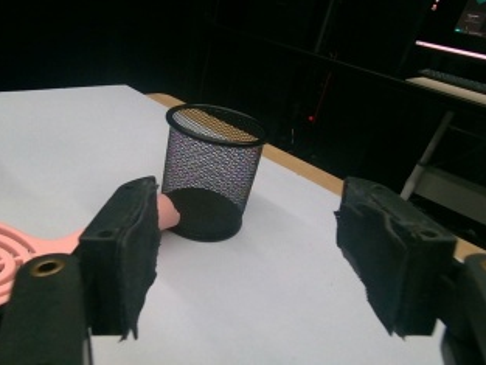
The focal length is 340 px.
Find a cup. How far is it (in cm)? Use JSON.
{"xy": [229, 160], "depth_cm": 26.5}
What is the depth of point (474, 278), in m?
0.06
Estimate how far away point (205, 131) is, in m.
0.32
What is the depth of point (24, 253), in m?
0.21
